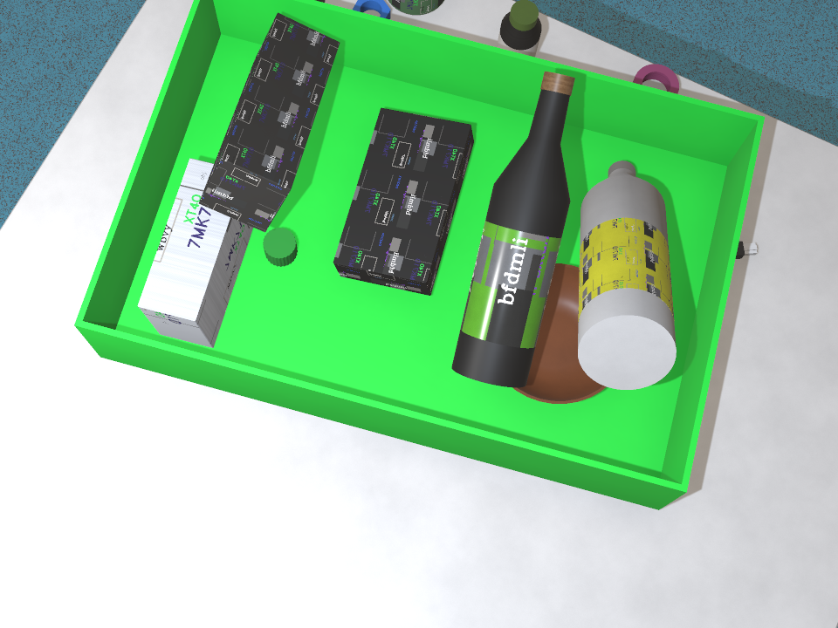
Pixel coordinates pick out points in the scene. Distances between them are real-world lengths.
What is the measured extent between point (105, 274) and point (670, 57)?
1.50 metres

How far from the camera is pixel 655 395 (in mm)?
1320

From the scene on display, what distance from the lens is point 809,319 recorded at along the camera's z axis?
4.439 ft

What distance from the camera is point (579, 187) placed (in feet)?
4.54

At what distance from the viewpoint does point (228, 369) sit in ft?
3.94

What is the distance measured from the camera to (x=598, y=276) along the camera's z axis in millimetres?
1170

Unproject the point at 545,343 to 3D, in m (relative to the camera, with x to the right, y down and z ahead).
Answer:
(0.133, 0.031, 1.328)

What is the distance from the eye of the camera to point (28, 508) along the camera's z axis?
126.7 centimetres

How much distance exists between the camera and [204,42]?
136.5 centimetres

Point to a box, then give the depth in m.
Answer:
(271, 124), 1.213 m

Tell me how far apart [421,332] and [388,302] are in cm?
4.9

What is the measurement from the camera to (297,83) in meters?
1.25

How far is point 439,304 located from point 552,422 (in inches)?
6.81

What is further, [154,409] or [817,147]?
[817,147]

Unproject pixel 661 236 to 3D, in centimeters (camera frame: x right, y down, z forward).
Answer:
(23.7, -7.6, 122.9)

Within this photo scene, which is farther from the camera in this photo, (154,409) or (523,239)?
(154,409)

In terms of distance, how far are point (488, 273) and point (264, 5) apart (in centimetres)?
39.3

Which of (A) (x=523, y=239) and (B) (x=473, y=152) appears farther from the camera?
(B) (x=473, y=152)
